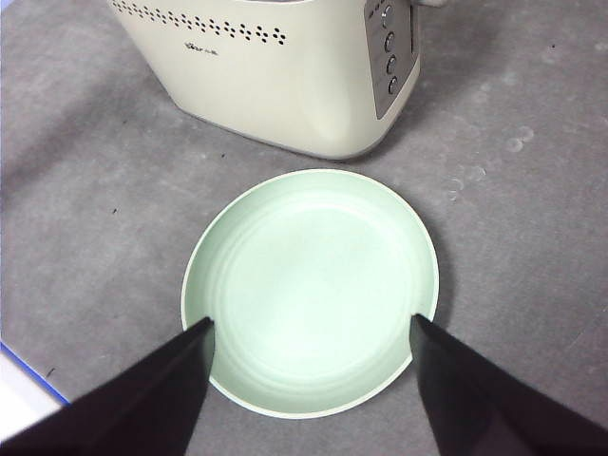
Q: Please give distance of point (474, 198) from the plate near (313, 286).
A: 15.4 cm
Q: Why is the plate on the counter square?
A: It isn't square; it's round.
Q: What distance separates the plate near (313, 286) from the camera?
A: 35.0 cm
Q: Let me check the distance from point (151, 120) to point (530, 230).
A: 40.7 cm
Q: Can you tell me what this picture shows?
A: A pale green plate sits on a dark grey surface in front of a cream toaster, with two dark gripper fingers reaching in from the bottom.
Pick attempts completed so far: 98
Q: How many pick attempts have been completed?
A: 98 pick attempts
